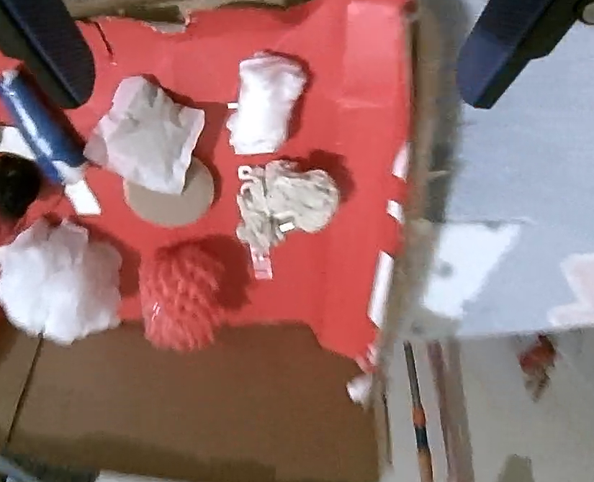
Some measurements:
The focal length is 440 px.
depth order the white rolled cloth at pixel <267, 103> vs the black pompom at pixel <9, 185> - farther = The black pompom.
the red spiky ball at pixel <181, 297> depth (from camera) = 262 millimeters.
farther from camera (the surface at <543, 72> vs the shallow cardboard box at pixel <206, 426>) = The shallow cardboard box at pixel <206, 426>.
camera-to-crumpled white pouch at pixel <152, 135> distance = 211 millimeters.
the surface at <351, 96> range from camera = 200 millimeters.
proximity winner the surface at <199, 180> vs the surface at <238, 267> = The surface at <199, 180>.
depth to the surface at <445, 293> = 322 millimeters.
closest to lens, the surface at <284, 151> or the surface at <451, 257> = The surface at <284, 151>.
